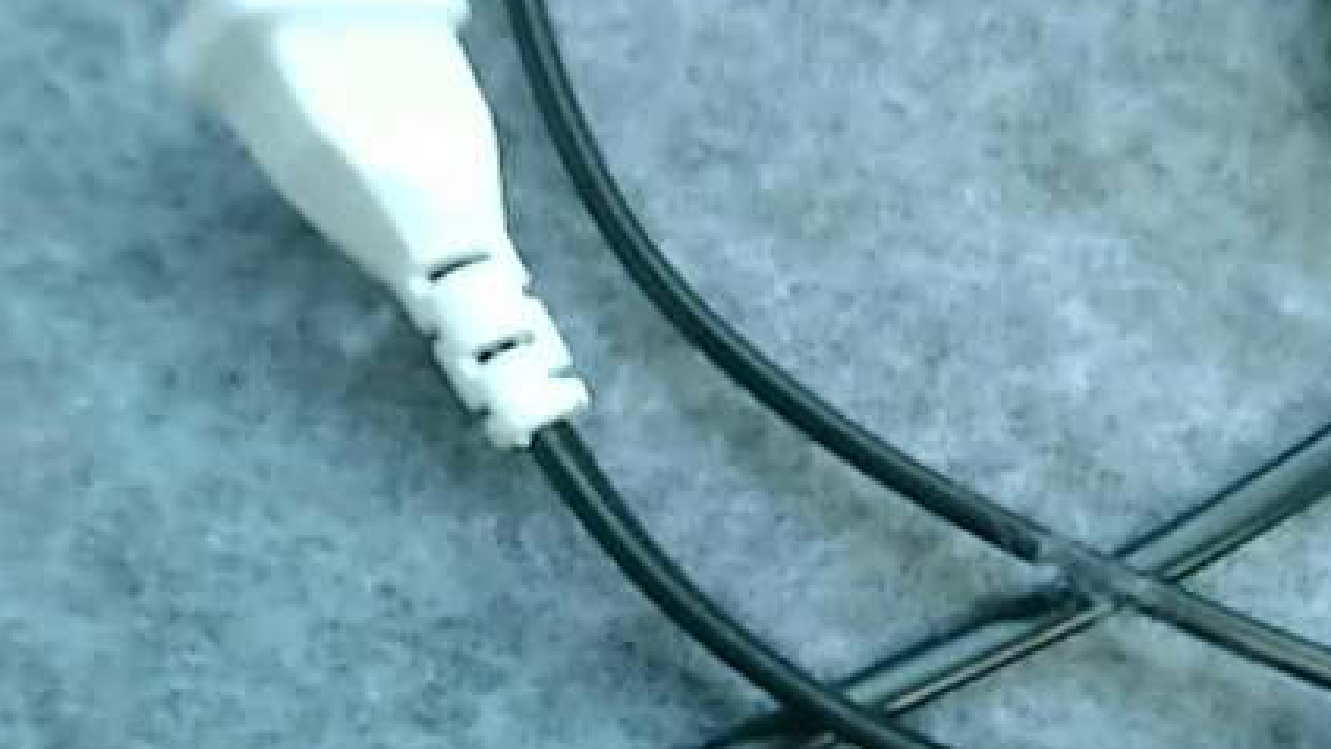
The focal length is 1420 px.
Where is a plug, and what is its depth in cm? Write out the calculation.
Location: (328, 55)
Endpoints: (281, 194), (458, 38)
Span in the image = √((458 - 281)² + (194 - 38)²) = 236 px
Real span ≈ 1.9 cm
Depth = focal length × real span / span in the image = 1420 × 1.9 / 236 = 11.4 cm
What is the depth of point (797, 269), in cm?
12.5
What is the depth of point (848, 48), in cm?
12.8
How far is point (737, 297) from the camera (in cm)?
12.5
